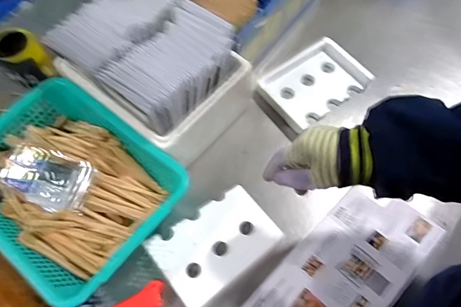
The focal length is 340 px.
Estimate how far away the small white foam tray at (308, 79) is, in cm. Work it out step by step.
Edges: (273, 109), (352, 56)
Physical size ≈ 19.7 cm
Size in the image = √((352 - 273)² + (109 - 56)²) = 95 px
Depth = focal length · physical size / size in the image = 340 · 19.7 / 95 = 70.5 cm
